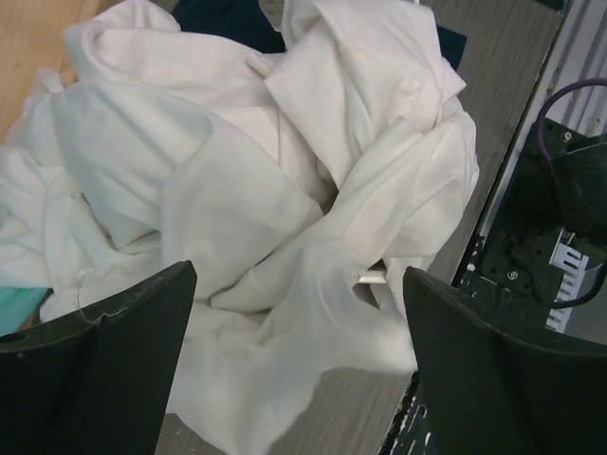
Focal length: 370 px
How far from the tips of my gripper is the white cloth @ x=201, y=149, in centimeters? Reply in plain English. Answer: Measured from the fingertips, the white cloth is 11.2 cm away.
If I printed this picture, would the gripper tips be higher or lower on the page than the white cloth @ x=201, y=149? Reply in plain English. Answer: The gripper tips are lower in the picture.
